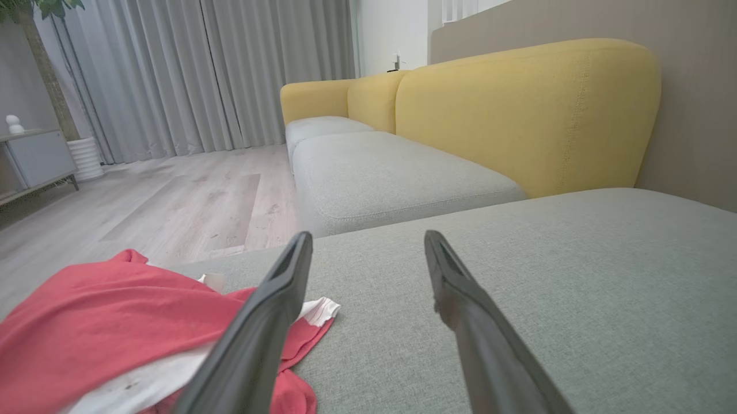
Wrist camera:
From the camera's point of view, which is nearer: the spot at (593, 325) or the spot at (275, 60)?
The spot at (593, 325).
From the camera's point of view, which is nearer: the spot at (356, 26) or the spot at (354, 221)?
The spot at (354, 221).
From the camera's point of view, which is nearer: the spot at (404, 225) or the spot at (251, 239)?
The spot at (404, 225).
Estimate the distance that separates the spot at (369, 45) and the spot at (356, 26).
Roughly 0.52 m.
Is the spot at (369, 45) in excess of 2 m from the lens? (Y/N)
Y.
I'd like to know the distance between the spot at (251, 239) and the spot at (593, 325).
Roughly 1.25 m.
